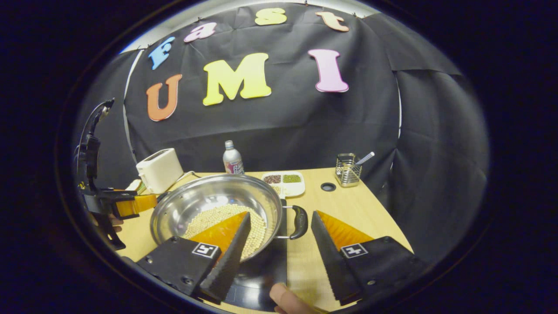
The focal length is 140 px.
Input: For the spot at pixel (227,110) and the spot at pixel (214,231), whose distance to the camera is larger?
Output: The spot at pixel (227,110) is more distant.
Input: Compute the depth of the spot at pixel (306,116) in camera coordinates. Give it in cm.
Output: Roughly 63.3cm.
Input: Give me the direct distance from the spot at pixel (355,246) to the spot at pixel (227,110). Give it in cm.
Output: Just about 75.0cm.
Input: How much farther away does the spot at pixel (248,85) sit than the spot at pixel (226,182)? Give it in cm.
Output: Just about 26.5cm.
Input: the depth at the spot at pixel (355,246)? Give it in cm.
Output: The camera is 6.5cm from the spot at pixel (355,246).
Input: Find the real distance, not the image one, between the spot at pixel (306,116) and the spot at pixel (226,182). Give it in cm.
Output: About 50.3cm apart.
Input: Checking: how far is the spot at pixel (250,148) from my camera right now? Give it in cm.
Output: The camera is 70.9cm from the spot at pixel (250,148).
